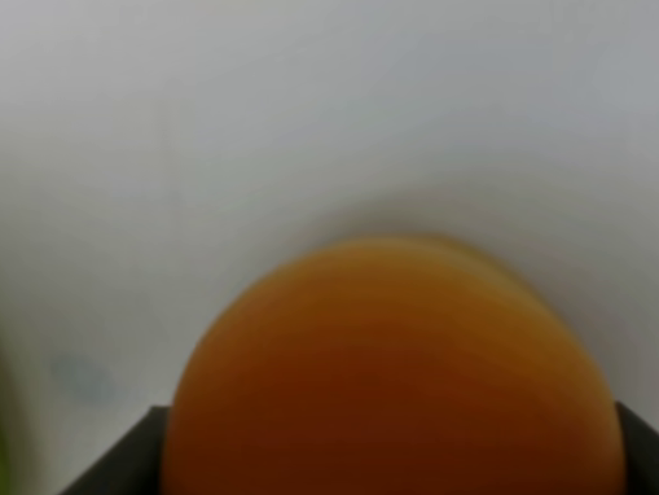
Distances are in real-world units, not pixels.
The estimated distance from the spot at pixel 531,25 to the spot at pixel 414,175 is 0.03 m.
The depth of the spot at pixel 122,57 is 0.13 m.
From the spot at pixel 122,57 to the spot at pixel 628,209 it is 0.09 m.
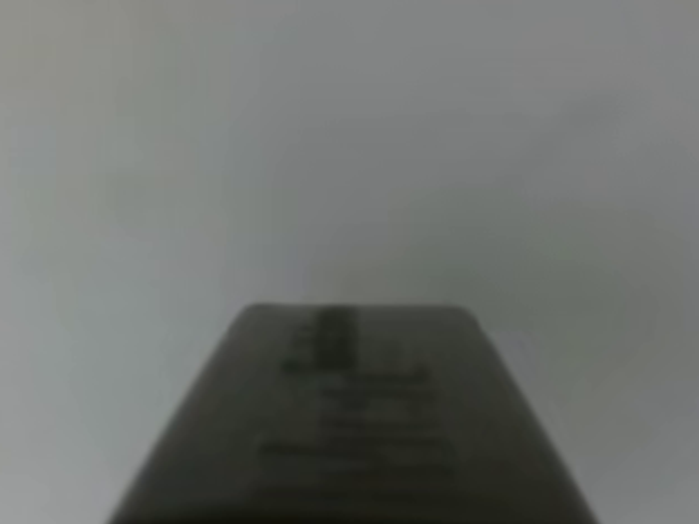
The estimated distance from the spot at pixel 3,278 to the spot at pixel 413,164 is 0.07 m.
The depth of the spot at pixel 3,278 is 0.22 m.
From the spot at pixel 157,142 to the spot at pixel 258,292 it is 0.03 m.
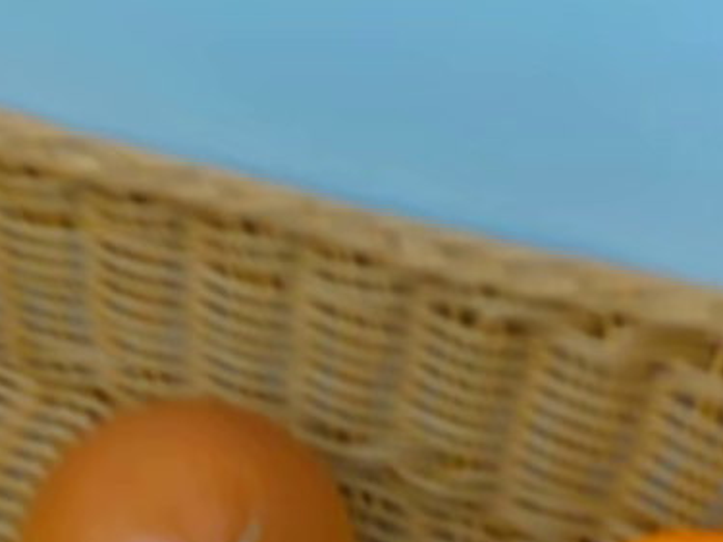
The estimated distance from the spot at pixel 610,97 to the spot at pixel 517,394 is 0.07 m.
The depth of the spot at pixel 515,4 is 0.25 m.
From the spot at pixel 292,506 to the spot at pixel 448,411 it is 0.05 m.
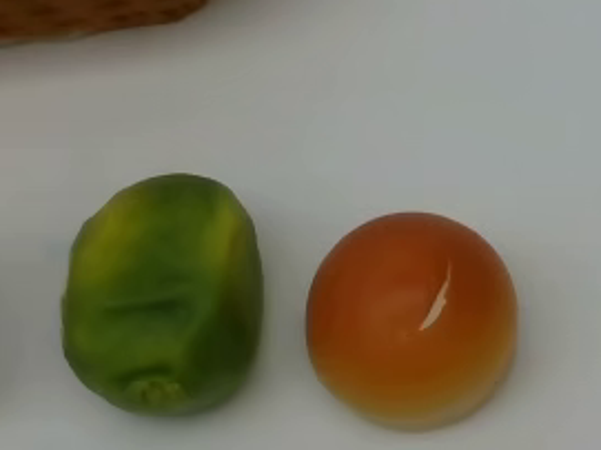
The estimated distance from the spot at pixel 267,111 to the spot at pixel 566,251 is 0.13 m.
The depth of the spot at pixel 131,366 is 0.39 m.
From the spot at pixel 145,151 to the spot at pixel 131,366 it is 0.14 m.
